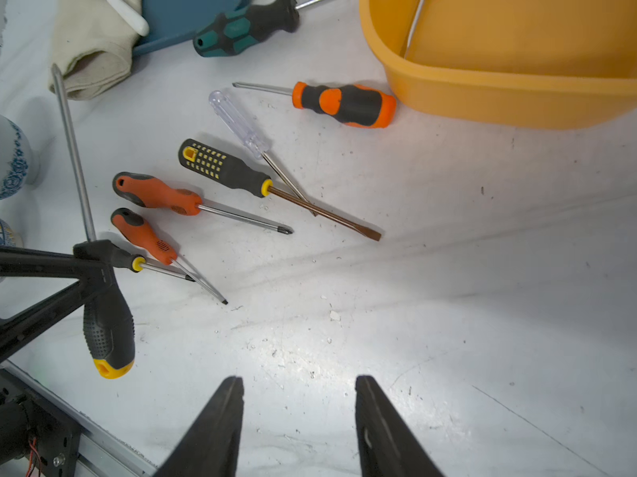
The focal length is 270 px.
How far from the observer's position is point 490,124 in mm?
183

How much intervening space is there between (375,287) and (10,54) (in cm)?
67.7

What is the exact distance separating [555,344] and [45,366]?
532mm

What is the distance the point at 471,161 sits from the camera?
18.5 centimetres

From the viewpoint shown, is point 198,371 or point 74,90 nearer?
point 198,371

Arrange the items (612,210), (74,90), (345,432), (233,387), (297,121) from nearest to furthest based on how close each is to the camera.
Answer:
(233,387), (612,210), (345,432), (297,121), (74,90)

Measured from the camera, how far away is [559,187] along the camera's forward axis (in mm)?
170

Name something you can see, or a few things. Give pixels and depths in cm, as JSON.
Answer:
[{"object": "yellow butt", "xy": [109, 326], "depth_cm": 15.2}, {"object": "yellow storage box", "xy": [526, 82], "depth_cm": 12.5}]

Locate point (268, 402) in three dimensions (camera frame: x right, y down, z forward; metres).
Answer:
(-0.043, 0.129, 0.222)

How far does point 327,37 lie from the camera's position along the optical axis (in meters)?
0.222

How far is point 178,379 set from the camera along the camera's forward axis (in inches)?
10.00

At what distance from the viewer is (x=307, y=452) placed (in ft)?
0.688

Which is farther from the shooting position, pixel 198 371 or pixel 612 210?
pixel 198 371

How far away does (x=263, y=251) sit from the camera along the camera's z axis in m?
0.231

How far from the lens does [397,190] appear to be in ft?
0.651

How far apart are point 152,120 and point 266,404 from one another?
0.297 metres

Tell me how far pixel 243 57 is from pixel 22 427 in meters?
0.480

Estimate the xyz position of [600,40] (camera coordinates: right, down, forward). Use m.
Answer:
(0.159, -0.105, 0.165)
